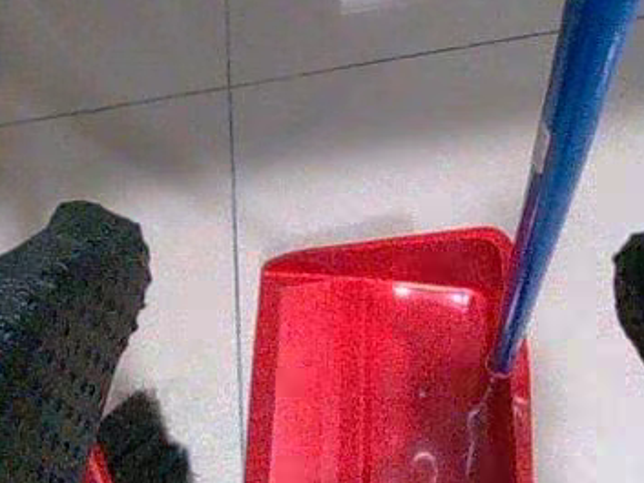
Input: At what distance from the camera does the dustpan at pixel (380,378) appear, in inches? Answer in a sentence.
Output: The z-distance from the camera to the dustpan at pixel (380,378) is 28.3 in.
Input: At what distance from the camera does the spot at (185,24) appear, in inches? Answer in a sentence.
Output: The z-distance from the camera to the spot at (185,24) is 35.4 in.
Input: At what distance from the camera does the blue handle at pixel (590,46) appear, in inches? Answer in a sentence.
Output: The z-distance from the camera to the blue handle at pixel (590,46) is 5.5 in.
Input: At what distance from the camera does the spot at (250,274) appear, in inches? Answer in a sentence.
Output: The z-distance from the camera to the spot at (250,274) is 30.5 in.
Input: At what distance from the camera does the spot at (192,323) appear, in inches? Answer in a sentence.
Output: The z-distance from the camera to the spot at (192,323) is 30.1 in.
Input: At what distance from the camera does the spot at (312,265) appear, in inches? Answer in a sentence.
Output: The z-distance from the camera to the spot at (312,265) is 29.6 in.
